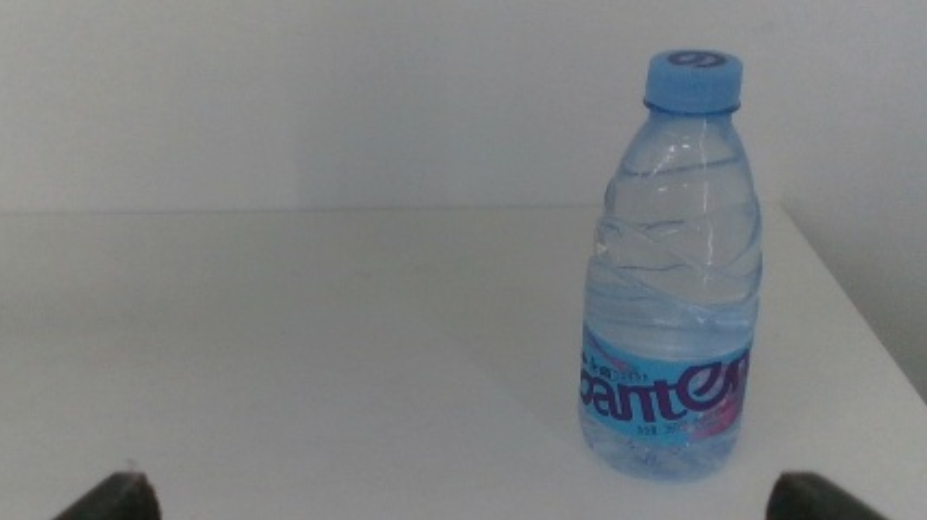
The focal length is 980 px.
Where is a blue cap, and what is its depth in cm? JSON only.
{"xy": [696, 76], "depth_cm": 33.5}
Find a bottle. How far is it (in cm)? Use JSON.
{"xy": [672, 304], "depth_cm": 36.5}
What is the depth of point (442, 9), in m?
0.580
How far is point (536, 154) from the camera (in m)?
0.624
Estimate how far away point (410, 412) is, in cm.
44.5
